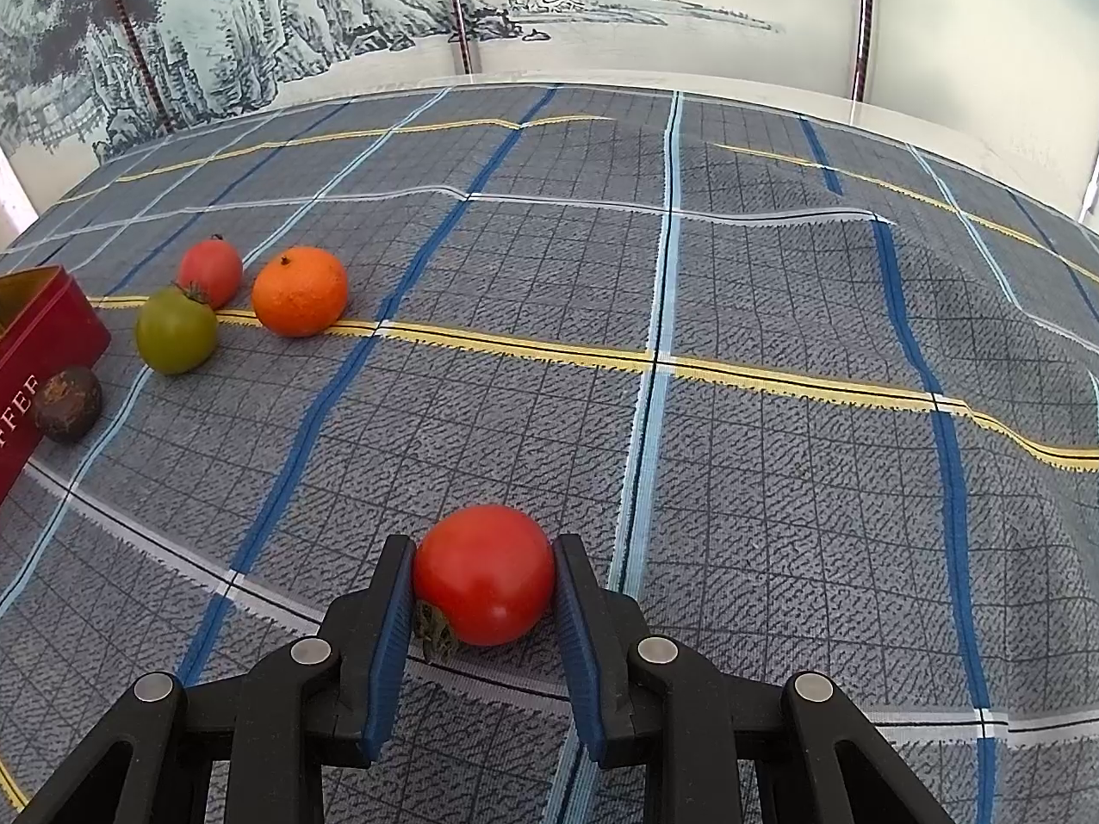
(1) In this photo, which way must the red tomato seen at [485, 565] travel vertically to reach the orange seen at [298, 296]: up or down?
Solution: up
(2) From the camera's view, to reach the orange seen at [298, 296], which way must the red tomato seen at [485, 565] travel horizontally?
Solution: left
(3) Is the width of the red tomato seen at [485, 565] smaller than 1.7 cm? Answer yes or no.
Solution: no
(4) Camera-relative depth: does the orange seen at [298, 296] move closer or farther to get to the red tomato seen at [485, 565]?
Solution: closer
